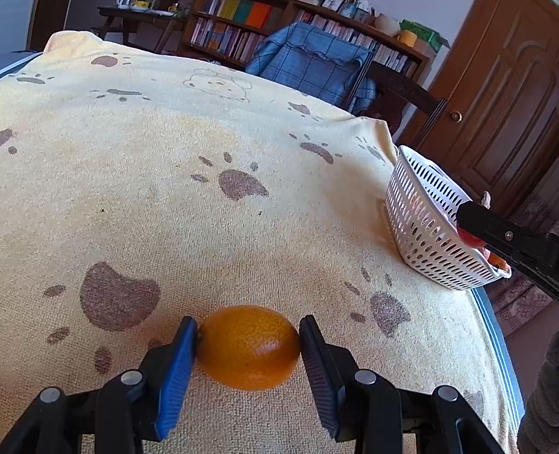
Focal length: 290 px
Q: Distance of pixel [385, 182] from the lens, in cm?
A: 39 cm
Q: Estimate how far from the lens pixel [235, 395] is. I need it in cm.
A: 11 cm
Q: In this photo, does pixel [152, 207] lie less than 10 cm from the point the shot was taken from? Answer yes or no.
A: no
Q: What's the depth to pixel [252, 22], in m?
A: 1.50 m
